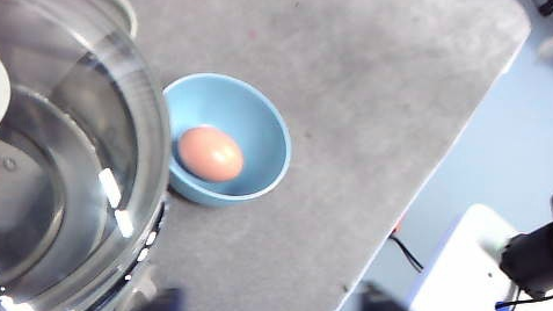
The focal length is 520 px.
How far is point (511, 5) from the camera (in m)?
0.810
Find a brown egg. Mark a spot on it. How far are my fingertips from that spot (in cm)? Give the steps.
Where the fingertips would meet: at (270, 299), depth ≈ 13.3 cm
Brown egg: at (210, 154), depth ≈ 44.4 cm
Forward = object depth − fingertip depth = 44.4 − 13.3 = 31.1 cm
Right of the fingertips ≈ -5.1 cm
Down from the fingertips ≈ -5.9 cm
Straight-line distance = √(forward² + right² + down²) = √(31.1² + (-5.1)² + (-5.9)²) = 32.1 cm
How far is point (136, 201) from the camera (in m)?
0.295
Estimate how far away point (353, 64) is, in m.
0.613
